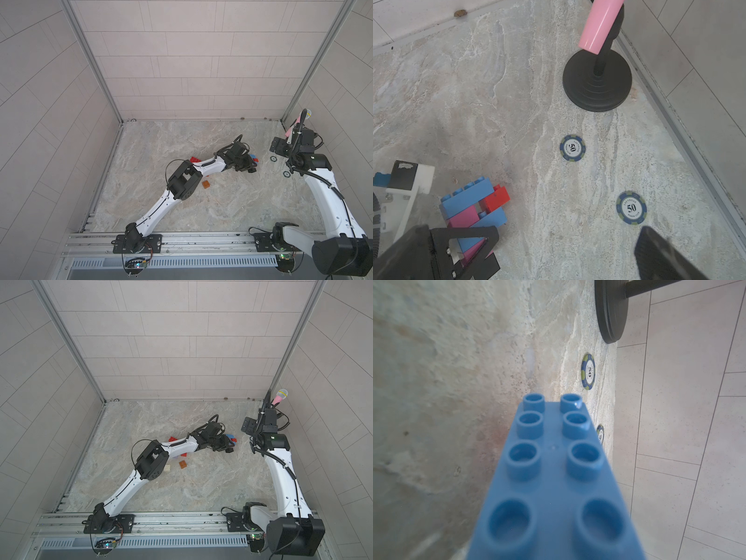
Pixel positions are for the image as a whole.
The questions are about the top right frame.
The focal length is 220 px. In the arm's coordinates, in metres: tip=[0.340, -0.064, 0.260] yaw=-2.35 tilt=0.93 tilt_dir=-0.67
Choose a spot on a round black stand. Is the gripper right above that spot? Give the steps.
Round black stand: at (596, 89)
Spot straight below the gripper: (554, 229)
Offset right in the picture ≈ 0.076 m
Offset up in the picture ≈ 0.192 m
Picture right, in the arm's axes = (cos(yaw), sin(yaw)) = (cos(-2.35), sin(-2.35)) = (-0.703, -0.711)
Picture up, in the arm's axes = (-sin(yaw), cos(yaw)) = (0.711, -0.703)
Move = offset right × picture right + offset up × picture up = 0.076 × (-0.703, -0.711) + 0.192 × (0.711, -0.703) = (0.083, -0.189) m
New position = tip + move = (0.340, -0.064) + (0.083, -0.189) = (0.423, -0.253) m
Distance to move = √(0.083² + (-0.189)²) = 0.206 m
Lined up (within 0.02 m)? 0.206 ≥ 0.02, so no
